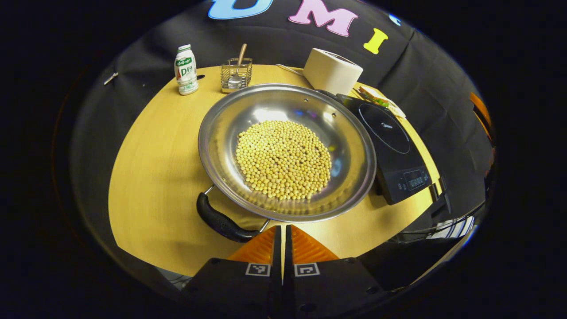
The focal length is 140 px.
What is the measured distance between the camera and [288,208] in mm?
181

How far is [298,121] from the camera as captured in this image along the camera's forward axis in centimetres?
28.1

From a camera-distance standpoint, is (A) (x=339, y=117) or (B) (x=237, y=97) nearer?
(B) (x=237, y=97)

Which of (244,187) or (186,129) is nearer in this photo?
(244,187)

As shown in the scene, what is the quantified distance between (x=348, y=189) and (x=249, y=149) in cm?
17.2

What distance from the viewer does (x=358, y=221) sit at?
209 millimetres

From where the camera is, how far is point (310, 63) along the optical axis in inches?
16.18

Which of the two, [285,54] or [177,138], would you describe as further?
[285,54]

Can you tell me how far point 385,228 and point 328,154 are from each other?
0.221 metres

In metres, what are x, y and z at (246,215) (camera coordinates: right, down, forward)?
(-0.051, 0.087, 0.184)

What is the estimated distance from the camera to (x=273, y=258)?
0.251ft

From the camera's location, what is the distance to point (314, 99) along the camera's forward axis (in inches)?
10.14

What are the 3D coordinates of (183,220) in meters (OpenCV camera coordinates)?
(-0.147, 0.099, 0.156)

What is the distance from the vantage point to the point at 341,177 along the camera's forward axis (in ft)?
0.726

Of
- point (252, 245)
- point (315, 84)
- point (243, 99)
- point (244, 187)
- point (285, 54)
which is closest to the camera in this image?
point (252, 245)

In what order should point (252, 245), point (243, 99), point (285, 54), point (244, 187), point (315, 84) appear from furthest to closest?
point (285, 54) → point (315, 84) → point (243, 99) → point (244, 187) → point (252, 245)

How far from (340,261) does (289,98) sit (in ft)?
0.967

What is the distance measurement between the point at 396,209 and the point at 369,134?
0.212 metres

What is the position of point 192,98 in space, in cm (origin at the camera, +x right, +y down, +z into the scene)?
(-25.8, -20.7, 30.4)

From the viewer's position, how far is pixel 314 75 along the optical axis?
40.6 centimetres

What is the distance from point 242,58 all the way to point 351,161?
434mm

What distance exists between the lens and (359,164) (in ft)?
0.697

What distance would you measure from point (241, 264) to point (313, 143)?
0.244 m
